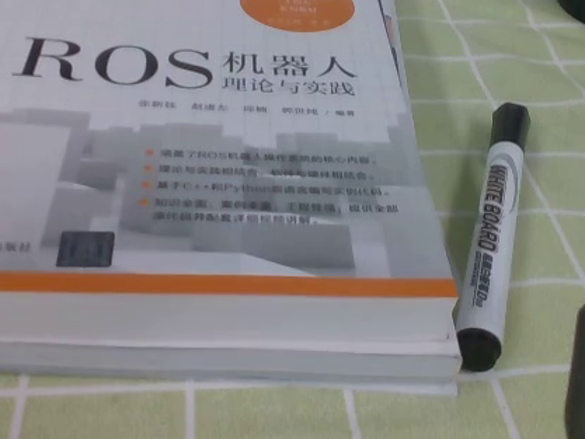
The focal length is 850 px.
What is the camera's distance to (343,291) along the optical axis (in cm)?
26.0

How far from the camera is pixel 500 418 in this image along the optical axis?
26.8 cm

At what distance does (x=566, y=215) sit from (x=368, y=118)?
9.2 centimetres

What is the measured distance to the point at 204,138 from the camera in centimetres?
31.0

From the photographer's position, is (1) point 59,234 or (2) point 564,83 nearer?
(1) point 59,234

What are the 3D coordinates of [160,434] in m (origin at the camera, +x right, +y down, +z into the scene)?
(-0.039, 0.063, 0.254)

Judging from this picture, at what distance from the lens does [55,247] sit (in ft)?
0.862

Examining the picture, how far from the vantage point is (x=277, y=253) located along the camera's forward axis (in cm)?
26.9

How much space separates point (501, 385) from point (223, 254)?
10.0 cm

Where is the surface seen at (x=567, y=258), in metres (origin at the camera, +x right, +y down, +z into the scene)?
(0.105, 0.015, 0.325)

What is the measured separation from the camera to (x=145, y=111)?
0.319 meters

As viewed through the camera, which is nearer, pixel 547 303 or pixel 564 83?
pixel 547 303

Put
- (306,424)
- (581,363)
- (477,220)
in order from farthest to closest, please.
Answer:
1. (477,220)
2. (306,424)
3. (581,363)

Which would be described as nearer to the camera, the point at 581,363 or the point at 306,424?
the point at 581,363

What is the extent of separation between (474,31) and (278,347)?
260 mm

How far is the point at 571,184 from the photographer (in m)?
0.361

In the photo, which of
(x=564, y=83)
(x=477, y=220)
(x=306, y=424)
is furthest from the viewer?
(x=564, y=83)

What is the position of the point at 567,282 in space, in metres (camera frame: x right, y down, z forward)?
(0.102, 0.023, 0.315)

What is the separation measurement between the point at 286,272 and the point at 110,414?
0.219 feet

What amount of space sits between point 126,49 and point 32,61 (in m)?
0.037

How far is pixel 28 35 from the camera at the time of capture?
351mm

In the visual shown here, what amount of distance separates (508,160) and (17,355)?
0.661 ft

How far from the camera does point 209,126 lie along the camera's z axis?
1.037 feet
